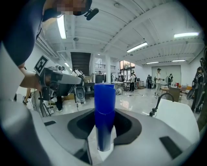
Work out which of the point at 148,85 and the point at 122,92 is closer to the camera. point at 122,92
depth from camera for the point at 65,44
(Unit: feet) Just the number. 5.7
Which object, the point at 77,108 or the point at 131,91, has more distance to the camera? point at 131,91
